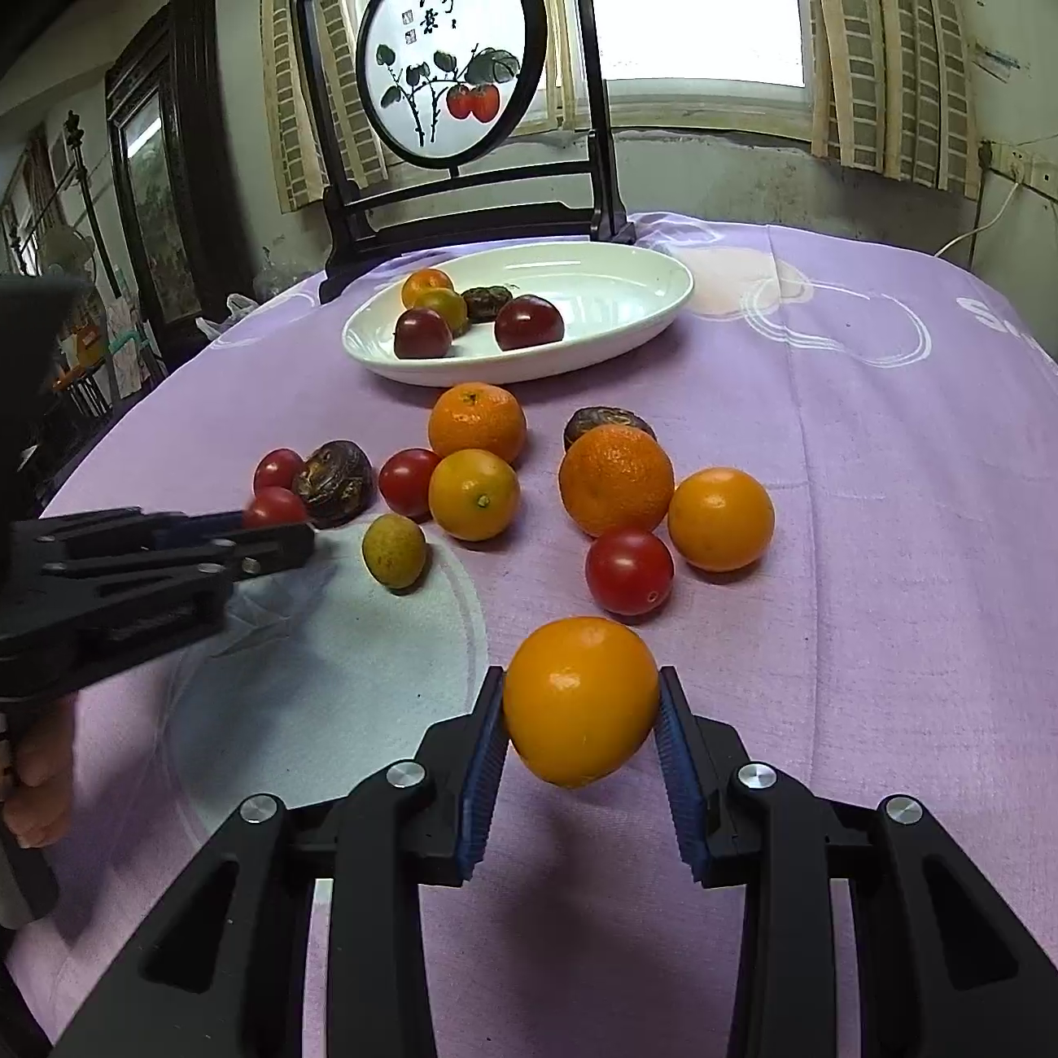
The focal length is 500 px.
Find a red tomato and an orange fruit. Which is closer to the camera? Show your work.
Red tomato: pixel (627, 563), depth ≈ 16.1 cm
Orange fruit: pixel (582, 677), depth ≈ 10.0 cm
Comparison: 10.0 < 16.1
Closer: orange fruit
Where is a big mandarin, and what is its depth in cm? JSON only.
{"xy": [474, 413], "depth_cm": 21.1}
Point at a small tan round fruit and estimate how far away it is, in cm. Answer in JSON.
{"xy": [392, 541], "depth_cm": 18.0}
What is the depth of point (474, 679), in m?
0.16
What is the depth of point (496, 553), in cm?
19.8
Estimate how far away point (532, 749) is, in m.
0.10
